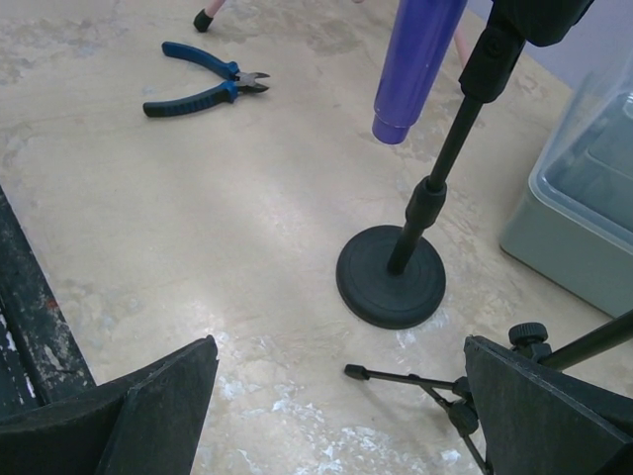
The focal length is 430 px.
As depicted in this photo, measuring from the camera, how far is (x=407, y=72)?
24.0 cm

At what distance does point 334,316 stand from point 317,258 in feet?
0.206

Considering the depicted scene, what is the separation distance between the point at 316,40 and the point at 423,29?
44.4 centimetres

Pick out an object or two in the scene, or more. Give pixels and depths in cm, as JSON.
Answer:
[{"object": "black round-based mic support", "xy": [390, 287], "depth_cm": 40.8}]

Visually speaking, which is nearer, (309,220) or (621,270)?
(621,270)

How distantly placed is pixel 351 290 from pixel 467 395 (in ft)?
0.480

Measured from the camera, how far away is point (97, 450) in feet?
0.251

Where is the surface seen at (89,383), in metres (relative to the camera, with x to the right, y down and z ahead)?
(-0.189, 0.122, 0.368)

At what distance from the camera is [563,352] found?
0.208 metres

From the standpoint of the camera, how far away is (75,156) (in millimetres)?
482

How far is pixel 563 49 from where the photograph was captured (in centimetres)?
60.1

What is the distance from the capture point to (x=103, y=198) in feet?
1.498

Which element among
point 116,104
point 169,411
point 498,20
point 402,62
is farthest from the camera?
point 116,104

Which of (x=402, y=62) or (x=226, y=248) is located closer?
(x=402, y=62)

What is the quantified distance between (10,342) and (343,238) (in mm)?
308

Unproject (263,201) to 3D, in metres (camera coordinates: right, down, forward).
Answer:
(-0.056, -0.039, 0.468)

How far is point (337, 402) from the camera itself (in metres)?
0.366

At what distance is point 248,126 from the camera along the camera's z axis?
522 millimetres
